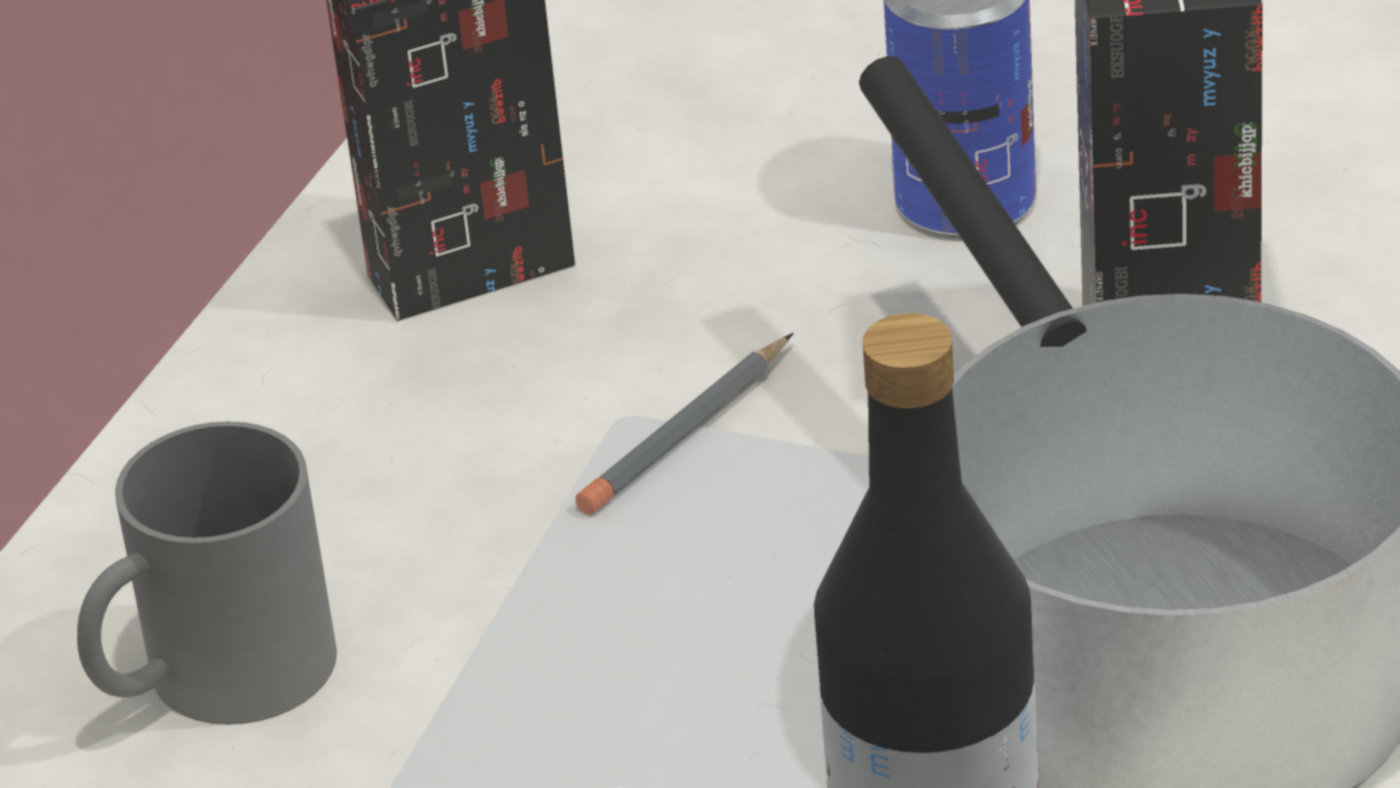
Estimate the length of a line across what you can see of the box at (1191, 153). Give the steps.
Actual span ≈ 7.9 cm
Edges: (1078, 153), (1261, 153)
Span in the image = 1261 - 1078 = 183 px
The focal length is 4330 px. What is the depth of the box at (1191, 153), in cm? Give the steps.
Depth = focal length × actual span / span in the image = 4330 × 7.9 / 183 = 186.9 cm
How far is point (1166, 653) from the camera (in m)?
1.62
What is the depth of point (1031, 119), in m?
1.99
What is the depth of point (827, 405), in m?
1.91
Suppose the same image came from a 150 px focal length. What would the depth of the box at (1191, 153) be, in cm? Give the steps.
Depth = focal length × actual span / span in the image = 150 × 7.9 / 183 = 6.5 cm
